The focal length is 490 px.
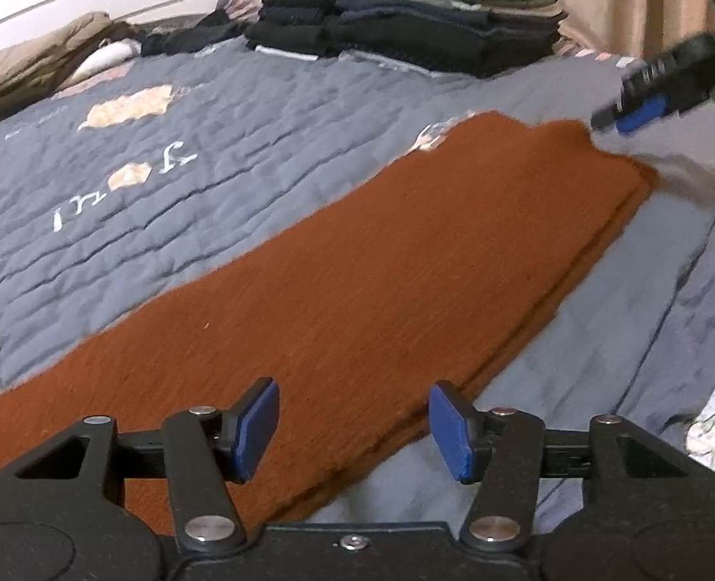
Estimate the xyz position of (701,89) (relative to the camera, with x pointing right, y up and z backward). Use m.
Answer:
(0.267, 0.152, -0.282)

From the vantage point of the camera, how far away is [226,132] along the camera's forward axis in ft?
1.950

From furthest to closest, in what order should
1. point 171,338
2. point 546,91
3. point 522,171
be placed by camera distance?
point 546,91 > point 522,171 > point 171,338

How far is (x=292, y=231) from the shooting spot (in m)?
0.355

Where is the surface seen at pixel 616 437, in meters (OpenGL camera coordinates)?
(0.052, -0.030, -0.085)

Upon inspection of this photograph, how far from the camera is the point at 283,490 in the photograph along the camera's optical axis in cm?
20.3

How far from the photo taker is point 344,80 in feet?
2.272

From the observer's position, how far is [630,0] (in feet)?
3.594

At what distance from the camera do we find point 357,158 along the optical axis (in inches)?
18.76

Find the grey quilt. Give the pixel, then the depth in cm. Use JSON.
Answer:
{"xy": [114, 232], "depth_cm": 43.1}

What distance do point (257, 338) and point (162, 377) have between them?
0.060 meters

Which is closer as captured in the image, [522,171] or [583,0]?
[522,171]

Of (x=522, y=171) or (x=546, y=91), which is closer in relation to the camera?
(x=522, y=171)

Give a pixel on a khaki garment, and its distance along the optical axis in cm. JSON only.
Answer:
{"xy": [16, 83], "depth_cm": 104.7}

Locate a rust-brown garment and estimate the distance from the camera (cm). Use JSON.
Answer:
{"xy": [341, 284], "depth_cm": 30.5}

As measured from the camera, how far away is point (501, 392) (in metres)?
0.249

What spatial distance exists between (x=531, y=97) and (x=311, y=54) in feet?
1.632

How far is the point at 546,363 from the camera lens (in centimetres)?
26.0

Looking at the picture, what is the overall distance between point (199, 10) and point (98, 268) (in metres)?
1.646

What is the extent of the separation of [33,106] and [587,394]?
1.450 metres
